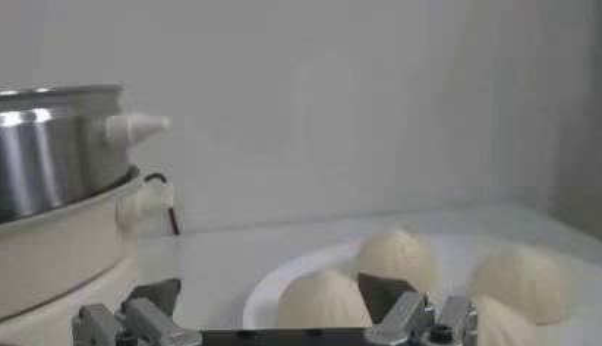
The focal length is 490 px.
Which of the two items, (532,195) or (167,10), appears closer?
(167,10)

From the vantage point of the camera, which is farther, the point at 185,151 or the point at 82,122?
the point at 185,151

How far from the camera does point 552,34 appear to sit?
0.733 m

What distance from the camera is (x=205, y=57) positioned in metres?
0.681

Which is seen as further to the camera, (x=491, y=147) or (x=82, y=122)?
(x=491, y=147)

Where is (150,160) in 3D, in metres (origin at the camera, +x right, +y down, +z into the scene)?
(-0.225, -0.019, 0.706)

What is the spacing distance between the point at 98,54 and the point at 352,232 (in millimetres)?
432

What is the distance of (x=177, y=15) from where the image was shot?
2.173 ft

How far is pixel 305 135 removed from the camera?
2.373ft

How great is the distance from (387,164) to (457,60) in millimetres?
180

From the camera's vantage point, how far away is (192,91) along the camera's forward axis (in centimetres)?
69.0

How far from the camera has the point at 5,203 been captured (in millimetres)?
271

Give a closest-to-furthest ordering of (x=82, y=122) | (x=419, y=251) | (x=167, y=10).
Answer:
1. (x=82, y=122)
2. (x=419, y=251)
3. (x=167, y=10)

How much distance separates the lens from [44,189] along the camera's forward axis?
29.1cm

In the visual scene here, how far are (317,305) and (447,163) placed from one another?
0.447 m

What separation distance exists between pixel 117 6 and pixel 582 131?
0.704 meters

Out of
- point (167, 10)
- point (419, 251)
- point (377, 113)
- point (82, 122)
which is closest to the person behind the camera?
point (82, 122)

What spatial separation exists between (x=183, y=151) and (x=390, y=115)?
31.0 cm

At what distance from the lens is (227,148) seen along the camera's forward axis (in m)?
0.715

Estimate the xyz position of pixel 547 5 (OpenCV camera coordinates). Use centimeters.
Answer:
(34.8, -23.9, 72.3)

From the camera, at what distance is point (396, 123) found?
73.5 cm

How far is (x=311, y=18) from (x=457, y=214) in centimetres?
35.3

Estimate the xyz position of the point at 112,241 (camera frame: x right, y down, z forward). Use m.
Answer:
(-0.140, 0.050, 0.347)
